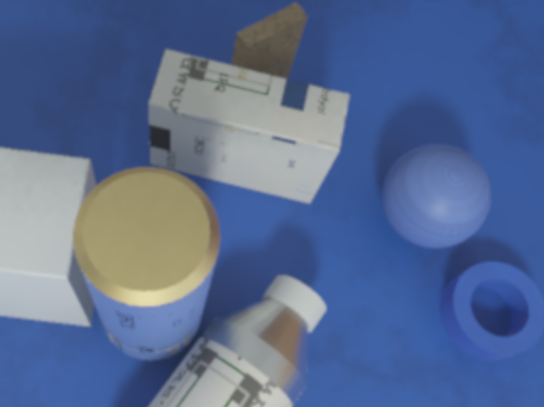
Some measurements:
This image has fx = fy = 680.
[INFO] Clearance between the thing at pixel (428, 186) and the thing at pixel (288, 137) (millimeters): 35 millimetres
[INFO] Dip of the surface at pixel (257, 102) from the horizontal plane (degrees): 0 deg
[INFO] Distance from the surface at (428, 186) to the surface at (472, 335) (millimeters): 82 millimetres
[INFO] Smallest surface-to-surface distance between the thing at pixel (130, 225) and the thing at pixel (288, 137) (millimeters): 58 millimetres
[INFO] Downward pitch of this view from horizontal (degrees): 67 deg
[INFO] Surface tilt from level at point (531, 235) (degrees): 0 deg
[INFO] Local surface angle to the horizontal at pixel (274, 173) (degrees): 90 deg
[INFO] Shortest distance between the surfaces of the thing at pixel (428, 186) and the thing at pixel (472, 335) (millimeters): 15 millimetres
